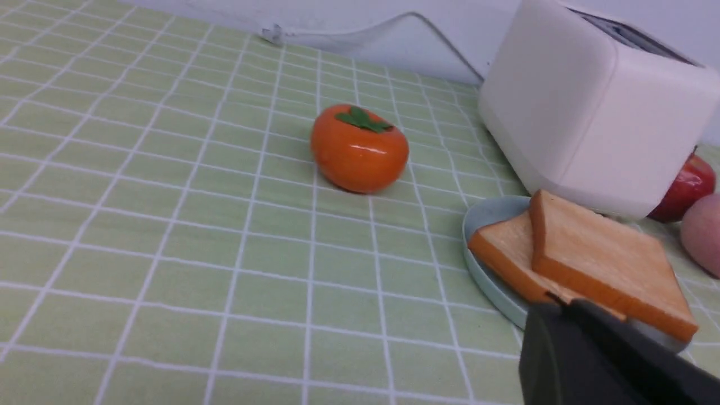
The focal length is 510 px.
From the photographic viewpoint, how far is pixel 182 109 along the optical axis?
467 mm

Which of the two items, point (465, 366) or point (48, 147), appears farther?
point (48, 147)

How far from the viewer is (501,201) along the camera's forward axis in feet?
1.49

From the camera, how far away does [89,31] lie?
0.56 meters

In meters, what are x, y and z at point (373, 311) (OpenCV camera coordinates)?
(0.007, 0.065, 0.322)

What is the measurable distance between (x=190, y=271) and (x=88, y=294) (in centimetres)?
5.5

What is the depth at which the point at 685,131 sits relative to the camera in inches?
17.45

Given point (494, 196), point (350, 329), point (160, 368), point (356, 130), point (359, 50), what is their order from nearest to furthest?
1. point (160, 368)
2. point (350, 329)
3. point (356, 130)
4. point (494, 196)
5. point (359, 50)

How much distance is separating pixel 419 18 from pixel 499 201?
0.40 meters

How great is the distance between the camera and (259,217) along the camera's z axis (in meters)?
0.37

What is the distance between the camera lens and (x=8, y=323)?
9.67 inches

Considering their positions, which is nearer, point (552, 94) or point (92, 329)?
point (92, 329)

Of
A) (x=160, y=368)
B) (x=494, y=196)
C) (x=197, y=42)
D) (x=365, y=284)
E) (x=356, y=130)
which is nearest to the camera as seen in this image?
(x=160, y=368)

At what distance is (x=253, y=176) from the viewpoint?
1.346ft

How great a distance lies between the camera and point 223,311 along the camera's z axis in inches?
11.37

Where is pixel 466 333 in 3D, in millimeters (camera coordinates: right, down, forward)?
(67, 81, 331)

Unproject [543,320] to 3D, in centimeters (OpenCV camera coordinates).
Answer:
(3.7, 2.3, 10.4)

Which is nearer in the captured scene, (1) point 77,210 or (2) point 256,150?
(1) point 77,210

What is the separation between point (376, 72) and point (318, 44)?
0.358ft

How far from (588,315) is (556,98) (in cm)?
40.0

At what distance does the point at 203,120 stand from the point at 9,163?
0.16m

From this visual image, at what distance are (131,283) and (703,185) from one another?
0.54 m

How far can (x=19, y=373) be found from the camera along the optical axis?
22.8 centimetres
